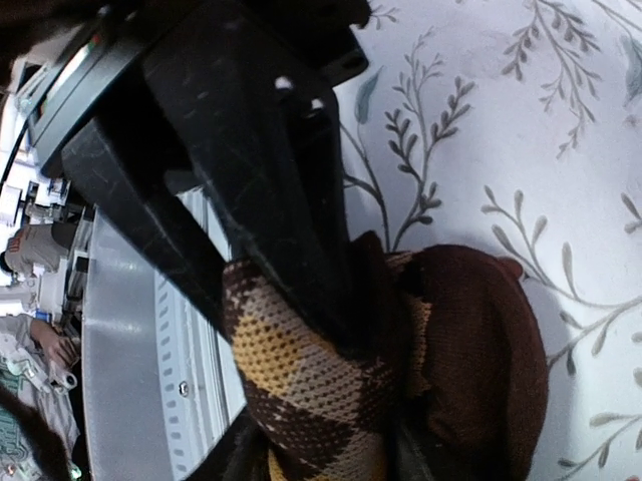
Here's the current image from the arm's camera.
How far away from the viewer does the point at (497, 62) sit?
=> 97 millimeters
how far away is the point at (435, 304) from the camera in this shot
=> 81 millimeters
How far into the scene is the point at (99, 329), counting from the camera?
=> 387 millimeters
